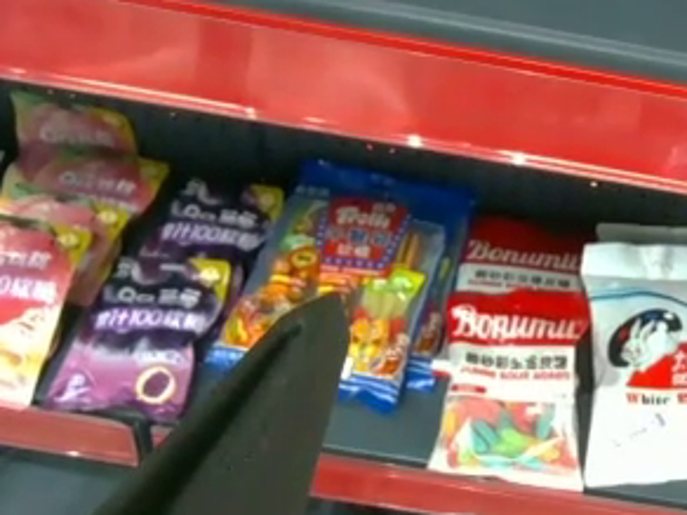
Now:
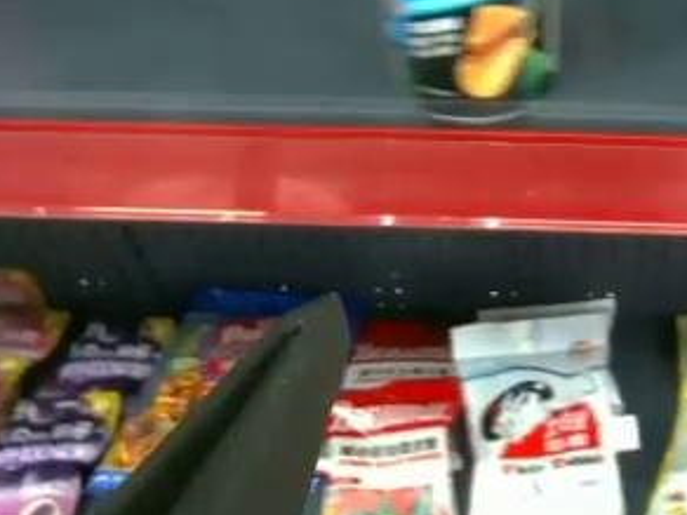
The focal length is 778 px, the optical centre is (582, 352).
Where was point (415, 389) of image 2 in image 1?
[541, 301]
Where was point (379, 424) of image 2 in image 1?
[505, 334]
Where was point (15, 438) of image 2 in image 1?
[121, 298]
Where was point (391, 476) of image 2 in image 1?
[515, 389]
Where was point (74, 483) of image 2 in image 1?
[188, 355]
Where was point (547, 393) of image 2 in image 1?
[675, 325]
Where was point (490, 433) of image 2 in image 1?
[618, 359]
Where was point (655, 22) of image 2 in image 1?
out of view
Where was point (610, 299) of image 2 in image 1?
out of view
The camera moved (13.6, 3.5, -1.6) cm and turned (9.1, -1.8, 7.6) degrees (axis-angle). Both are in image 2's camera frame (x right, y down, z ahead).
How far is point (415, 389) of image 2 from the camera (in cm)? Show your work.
Same point in image 1: (541, 301)
Lens distortion: small
Corrected for the turn = (541, 301) rotated by (-9.1, 1.8, -7.6) degrees = (567, 429)
Shift in x = 567 - 415 = 152 px
Pixels from centre = 567 - 582 = -15 px
Depth = (focal length * move right - pixels from centre * move ahead) / shift = (778 * 13.6 - (-15) * (-1.6)) / 152 = (10580.8 - 24) / 152 = 10556.8 / 152 = 69.5 cm
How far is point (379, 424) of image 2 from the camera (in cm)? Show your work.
Same point in image 1: (505, 334)
Lens distortion: small
Corrected for the turn = (505, 334) rotated by (-9.1, 1.8, -7.6) degrees = (535, 467)
Shift in x = 535 - 379 = 156 px
Pixels from centre = 535 - 582 = -47 px
Depth = (focal length * move right - pixels from centre * move ahead) / shift = (778 * 13.6 - (-47) * (-1.6)) / 156 = (10580.8 - 75.2) / 156 = 10505.6 / 156 = 67.3 cm
